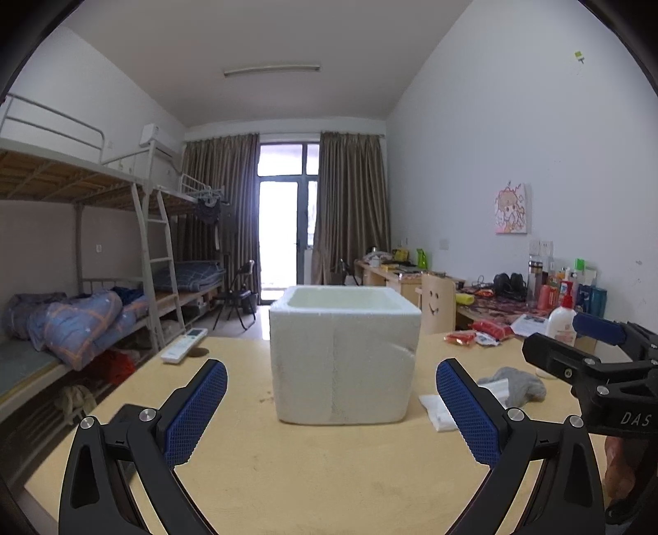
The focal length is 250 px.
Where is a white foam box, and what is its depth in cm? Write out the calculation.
Location: (344, 346)
Opposite edges: (271, 355), (415, 355)
Apparent size = 415 - 271 = 144 px
Actual size ≈ 17.1 cm
Depth = focal length × actual size / apparent size = 250 × 17.1 / 144 = 29.7 cm
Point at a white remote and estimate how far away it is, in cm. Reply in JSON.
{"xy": [174, 353], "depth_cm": 44.1}
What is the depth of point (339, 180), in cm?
356.7
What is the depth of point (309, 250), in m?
3.859
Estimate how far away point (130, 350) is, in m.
1.570
